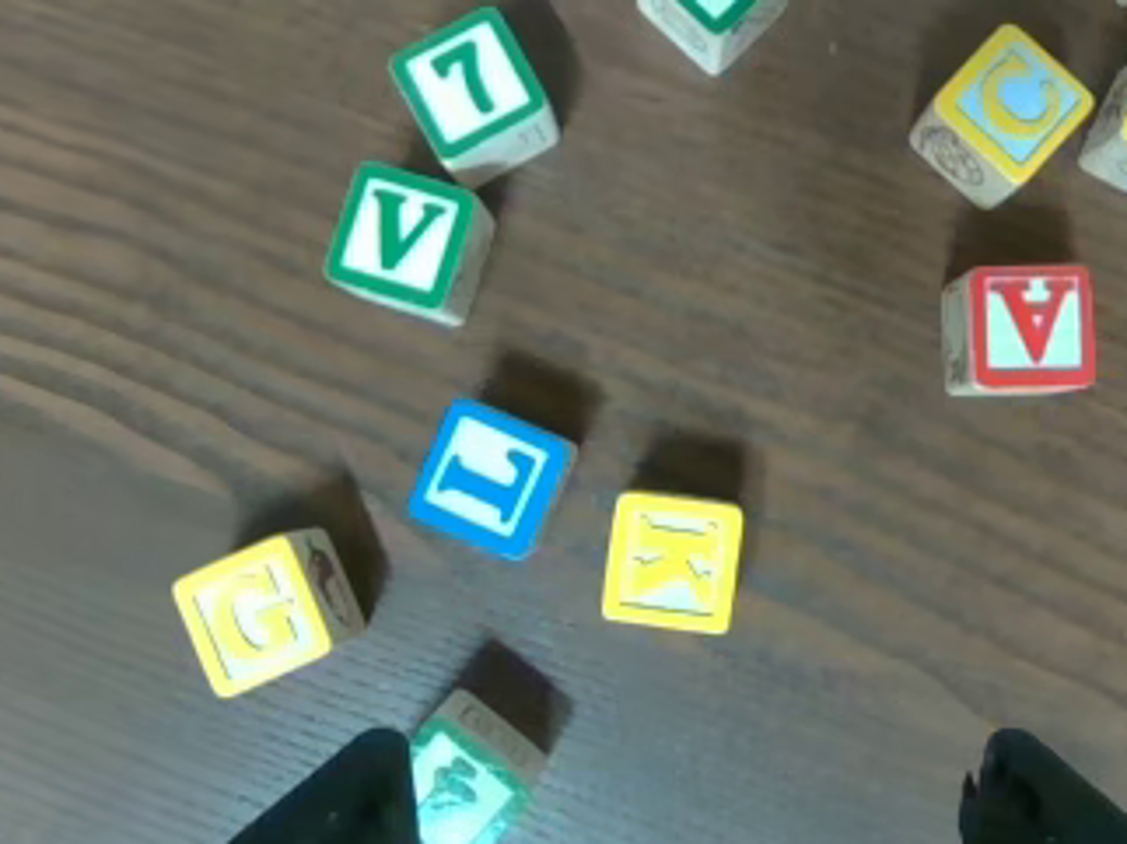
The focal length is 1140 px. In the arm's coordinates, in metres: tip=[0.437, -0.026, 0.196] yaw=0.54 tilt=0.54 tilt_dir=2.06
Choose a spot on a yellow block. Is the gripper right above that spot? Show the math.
Yellow block: at (680, 534)
Where the gripper would land: (657, 603)
Offset right in the image ≈ 0.006 m
Offset up in the image ≈ 0.015 m
Image right, in the arm's axes = (cos(yaw), sin(yaw)) = (cos(0.54), sin(0.54)) = (0.858, 0.514)
Image up, in the arm's axes = (-sin(yaw), cos(yaw)) = (-0.514, 0.858)
Move = offset right × image right + offset up × image up = 0.006 × (0.858, 0.514) + 0.015 × (-0.514, 0.858) = (-0.003, 0.016) m
Goal = tip + move = (0.437, -0.026) + (-0.003, 0.016) = (0.434, -0.010) m
Distance to move = √((-0.003)² + 0.016²) = 0.016 m
Lined up (within 0.02 m)? 0.016 < 0.02, so yes
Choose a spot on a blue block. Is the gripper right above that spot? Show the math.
Blue block: at (491, 478)
Where the gripper would land: (657, 603)
Offset right in the image ≈ -0.039 m
Offset up in the image ≈ 0.028 m
Image right, in the arm's axes = (cos(yaw), sin(yaw)) = (cos(0.54), sin(0.54)) = (0.858, 0.514)
Image up, in the arm's axes = (-sin(yaw), cos(yaw)) = (-0.514, 0.858)
Move = offset right × image right + offset up × image up = -0.039 × (0.858, 0.514) + 0.028 × (-0.514, 0.858) = (-0.048, 0.004) m
Goal = tip + move = (0.437, -0.026) + (-0.048, 0.004) = (0.389, -0.022) m
Distance to move = √((-0.048)² + 0.004²) = 0.048 m
Lined up (within 0.02 m)? 0.048 ≥ 0.02, so no
